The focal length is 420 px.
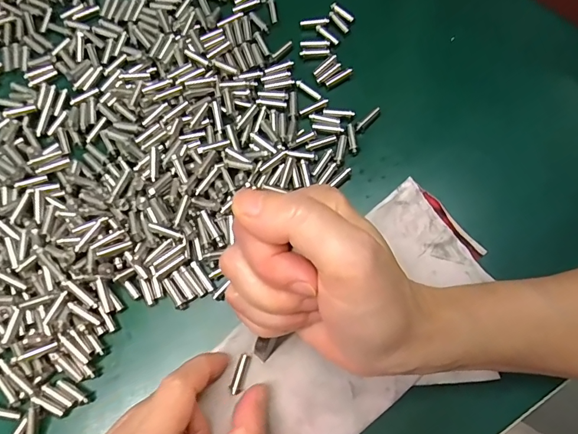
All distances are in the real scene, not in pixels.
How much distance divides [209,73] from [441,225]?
186mm

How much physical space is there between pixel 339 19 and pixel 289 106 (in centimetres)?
7.7

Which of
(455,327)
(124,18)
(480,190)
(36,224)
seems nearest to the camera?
(455,327)

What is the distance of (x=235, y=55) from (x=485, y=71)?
0.24 meters

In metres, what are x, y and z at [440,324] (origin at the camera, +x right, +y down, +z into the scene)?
(0.062, 0.043, 0.166)

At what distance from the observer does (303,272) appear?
15.6 cm

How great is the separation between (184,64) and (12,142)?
0.12 m

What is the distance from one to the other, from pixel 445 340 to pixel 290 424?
102 millimetres

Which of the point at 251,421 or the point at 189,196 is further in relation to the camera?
the point at 189,196

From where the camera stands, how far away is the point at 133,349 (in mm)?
247

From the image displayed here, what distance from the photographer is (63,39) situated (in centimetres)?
30.8

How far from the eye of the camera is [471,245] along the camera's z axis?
0.789 feet

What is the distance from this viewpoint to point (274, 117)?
278mm

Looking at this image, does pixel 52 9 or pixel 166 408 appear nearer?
pixel 166 408

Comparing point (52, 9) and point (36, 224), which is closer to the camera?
point (36, 224)

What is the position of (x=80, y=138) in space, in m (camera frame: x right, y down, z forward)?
(-0.138, -0.052, 0.283)

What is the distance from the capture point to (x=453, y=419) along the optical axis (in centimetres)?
22.0

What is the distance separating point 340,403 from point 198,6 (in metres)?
0.28

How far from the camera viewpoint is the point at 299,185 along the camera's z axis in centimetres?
26.2

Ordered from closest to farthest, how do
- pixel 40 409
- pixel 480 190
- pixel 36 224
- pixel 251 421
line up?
pixel 251 421 < pixel 40 409 < pixel 36 224 < pixel 480 190

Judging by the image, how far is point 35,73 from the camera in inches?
11.84

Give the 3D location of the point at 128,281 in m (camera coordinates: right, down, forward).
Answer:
(-0.095, 0.038, 0.250)

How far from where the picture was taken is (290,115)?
0.28 metres
